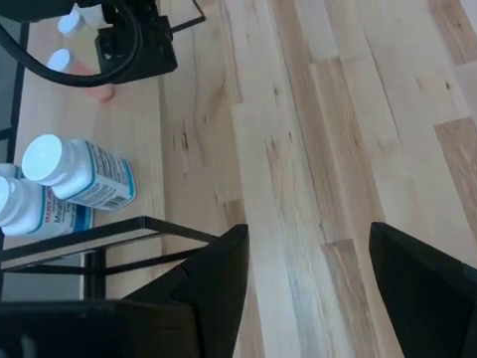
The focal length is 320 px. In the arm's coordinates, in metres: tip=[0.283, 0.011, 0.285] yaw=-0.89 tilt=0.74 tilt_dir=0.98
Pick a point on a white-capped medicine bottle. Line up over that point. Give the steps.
White-capped medicine bottle: at (16, 205)
Going straight down, the gripper lands at: (355, 281)
Offset right in the picture ~ -0.246 m
Offset up in the picture ~ 0.050 m
Picture right, in the arm's axes = (cos(yaw), sin(yaw)) = (cos(-0.89), sin(-0.89)) = (0.629, -0.777)
Picture up, in the arm's axes = (-sin(yaw), cos(yaw)) = (0.777, 0.629)
Move = offset right * picture right + offset up * picture up = -0.246 * (0.629, -0.777) + 0.050 * (0.777, 0.629) = (-0.116, 0.223) m
Target = tip + move = (0.283, 0.011) + (-0.116, 0.223) = (0.167, 0.234) m
Length of the move = sqrt((-0.116)**2 + 0.223**2) = 0.251 m
Lined up to begin with (within 0.02 m)? 0.251 >= 0.02, so no
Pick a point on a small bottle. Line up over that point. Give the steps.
Small bottle: at (63, 63)
Going straight down, the gripper lands at: (355, 281)
Offset right in the picture ~ -0.249 m
Offset up in the picture ~ 0.195 m
Picture right, in the arm's axes = (cos(yaw), sin(yaw)) = (cos(-0.89), sin(-0.89)) = (0.629, -0.777)
Picture up, in the arm's axes = (-sin(yaw), cos(yaw)) = (0.777, 0.629)
Move = offset right * picture right + offset up * picture up = -0.249 * (0.629, -0.777) + 0.195 * (0.777, 0.629) = (-0.005, 0.316) m
Target = tip + move = (0.283, 0.011) + (-0.005, 0.316) = (0.278, 0.327) m
Length of the move = sqrt((-0.005)**2 + 0.316**2) = 0.316 m
Lined up to begin with (within 0.02 m)? 0.316 >= 0.02, so no
